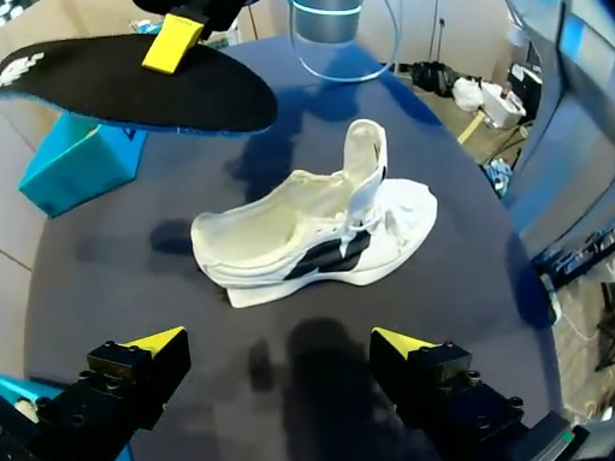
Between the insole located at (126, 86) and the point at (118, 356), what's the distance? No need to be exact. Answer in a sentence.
The 3D distance between the insole located at (126, 86) and the point at (118, 356) comes to 13 cm.
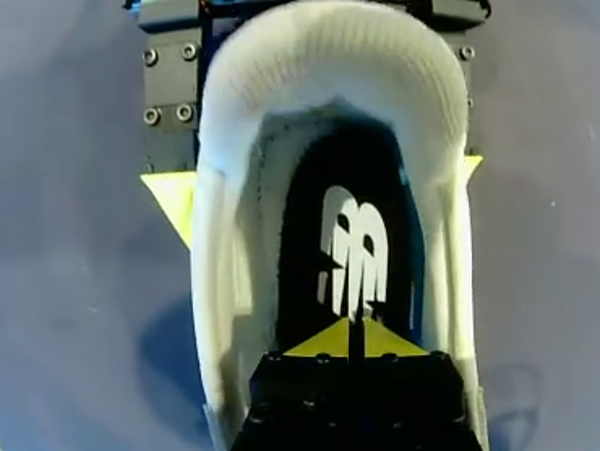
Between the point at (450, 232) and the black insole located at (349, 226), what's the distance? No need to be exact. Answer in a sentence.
The 3D distance between the point at (450, 232) and the black insole located at (349, 226) comes to 5 cm.
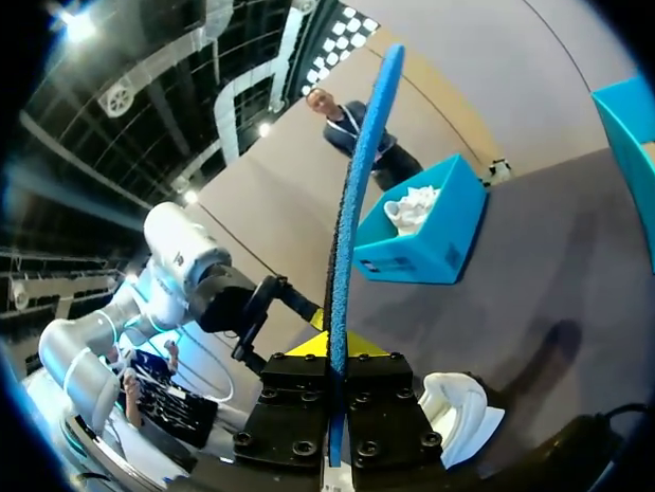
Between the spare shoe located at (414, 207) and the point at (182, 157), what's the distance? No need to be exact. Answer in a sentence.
The 3D distance between the spare shoe located at (414, 207) and the point at (182, 157) comes to 574 cm.
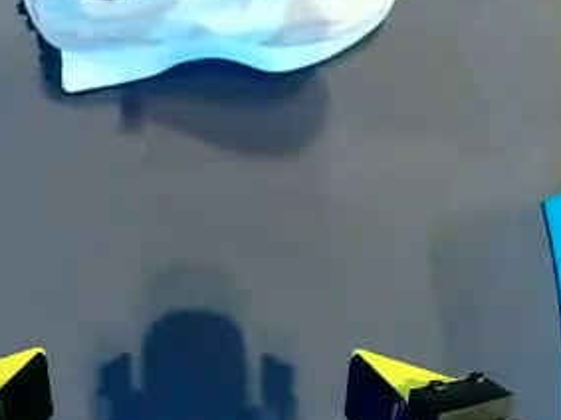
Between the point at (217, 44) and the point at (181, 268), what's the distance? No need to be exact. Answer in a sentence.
The 3D distance between the point at (217, 44) and the point at (181, 268) comes to 15 cm.
